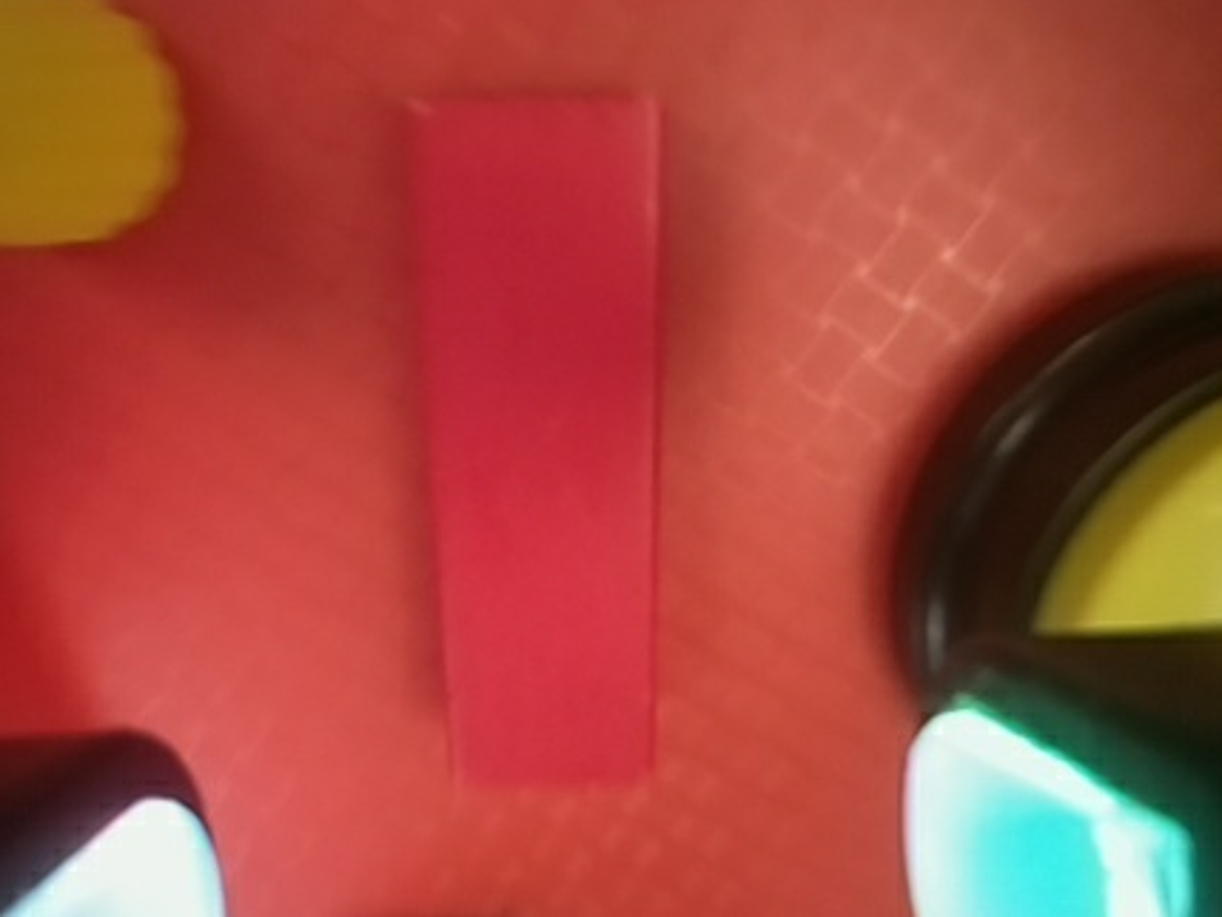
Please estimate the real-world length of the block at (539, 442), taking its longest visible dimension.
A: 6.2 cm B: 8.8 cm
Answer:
B
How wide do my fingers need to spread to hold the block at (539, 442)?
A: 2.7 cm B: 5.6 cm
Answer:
A
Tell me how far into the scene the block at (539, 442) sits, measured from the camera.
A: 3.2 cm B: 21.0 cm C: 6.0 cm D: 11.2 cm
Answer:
D
